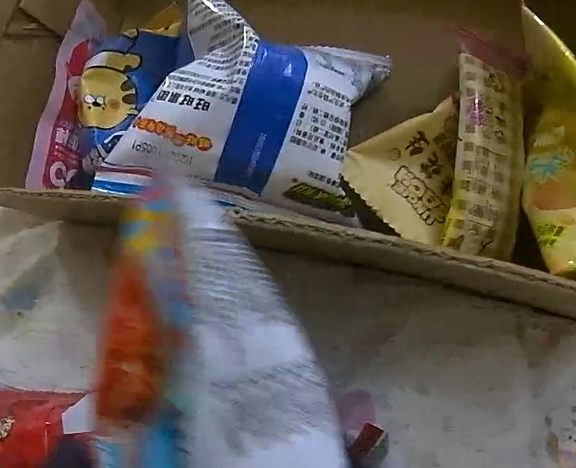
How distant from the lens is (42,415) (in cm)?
12.5

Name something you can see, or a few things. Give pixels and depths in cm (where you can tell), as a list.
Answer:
- box [430,265]
- slim stick pack [486,146]: 14.4 cm
- white bag [241,461]: 6.9 cm
- pink-and-blue pack [94,104]: 17.1 cm
- blue-and-white bag [262,125]: 13.7 cm
- tan pack [409,174]: 15.9 cm

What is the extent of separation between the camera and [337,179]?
0.146m

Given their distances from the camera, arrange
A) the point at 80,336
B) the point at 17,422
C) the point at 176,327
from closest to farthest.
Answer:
the point at 176,327
the point at 17,422
the point at 80,336

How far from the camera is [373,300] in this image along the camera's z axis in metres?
0.163

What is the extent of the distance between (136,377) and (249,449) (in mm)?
25

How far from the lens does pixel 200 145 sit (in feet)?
0.456

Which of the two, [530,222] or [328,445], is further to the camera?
[530,222]

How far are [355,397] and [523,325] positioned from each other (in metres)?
0.074

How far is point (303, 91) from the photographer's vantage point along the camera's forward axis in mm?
137

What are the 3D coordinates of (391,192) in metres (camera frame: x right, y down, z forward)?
(0.038, -0.016, 0.157)

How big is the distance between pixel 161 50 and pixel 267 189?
8.7 centimetres

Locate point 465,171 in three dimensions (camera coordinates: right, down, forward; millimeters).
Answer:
(64, -25, 146)

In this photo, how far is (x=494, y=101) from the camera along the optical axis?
0.146m

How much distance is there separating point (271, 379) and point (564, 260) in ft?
0.285

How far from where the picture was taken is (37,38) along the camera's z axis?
174 mm

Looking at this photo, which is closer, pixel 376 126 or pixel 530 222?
pixel 530 222

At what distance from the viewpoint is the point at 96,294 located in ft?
0.588
